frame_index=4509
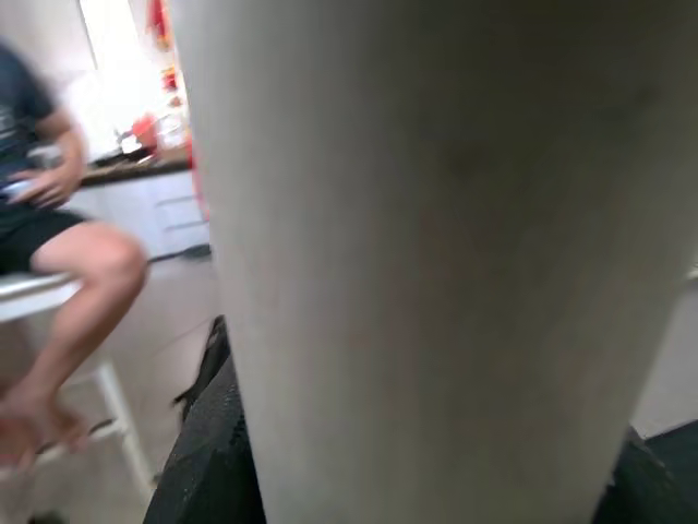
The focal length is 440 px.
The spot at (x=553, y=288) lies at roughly 4.4 centimeters from the camera.
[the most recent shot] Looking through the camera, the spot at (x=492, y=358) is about 4.7 centimeters away.
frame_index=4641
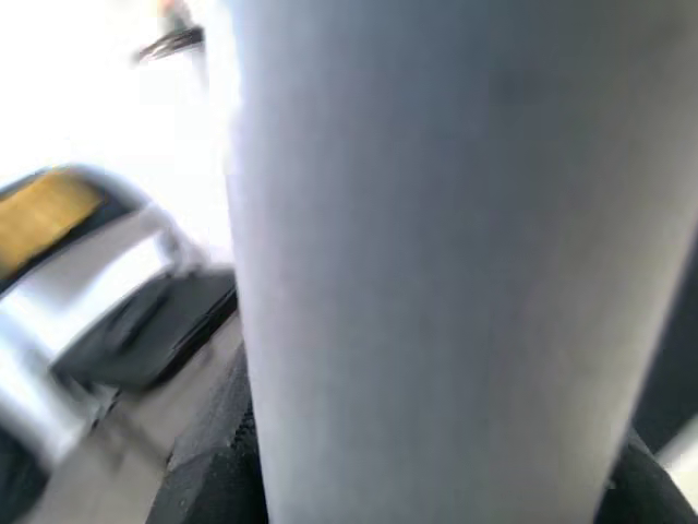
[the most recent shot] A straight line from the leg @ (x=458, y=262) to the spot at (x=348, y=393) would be 2.2 centimeters long.
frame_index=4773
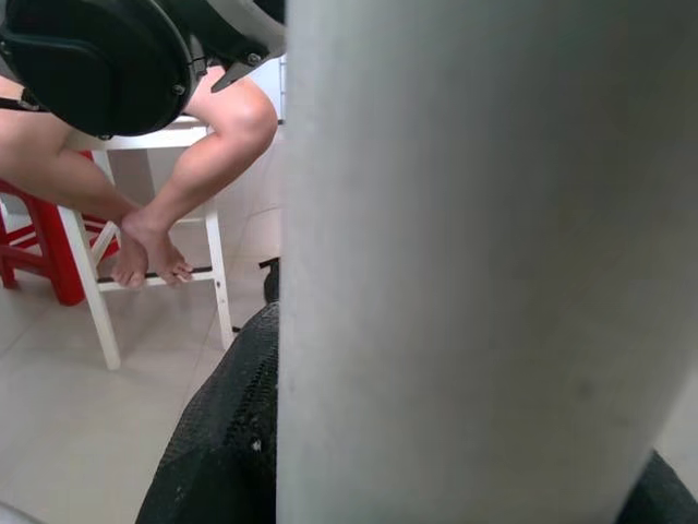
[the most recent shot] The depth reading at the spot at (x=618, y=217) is 4.6 centimeters.
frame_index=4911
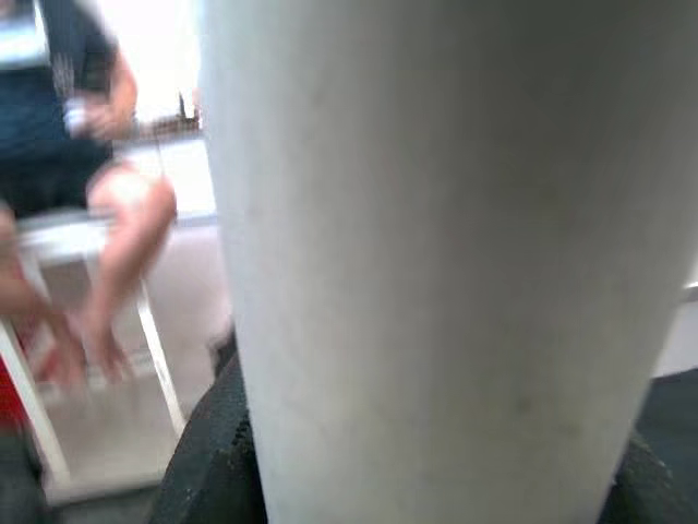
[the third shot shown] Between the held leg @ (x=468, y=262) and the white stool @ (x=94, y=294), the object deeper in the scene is the white stool.
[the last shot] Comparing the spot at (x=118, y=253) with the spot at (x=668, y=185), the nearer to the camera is the spot at (x=668, y=185).
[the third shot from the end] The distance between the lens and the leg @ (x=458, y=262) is 4.7 centimeters.
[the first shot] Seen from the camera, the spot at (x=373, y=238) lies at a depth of 4.5 centimeters.
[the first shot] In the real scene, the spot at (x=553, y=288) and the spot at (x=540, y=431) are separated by 2.1 centimeters, point to point.
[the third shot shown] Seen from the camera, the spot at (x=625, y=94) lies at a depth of 4.2 centimeters.
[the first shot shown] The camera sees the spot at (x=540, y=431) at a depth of 5.3 centimeters.
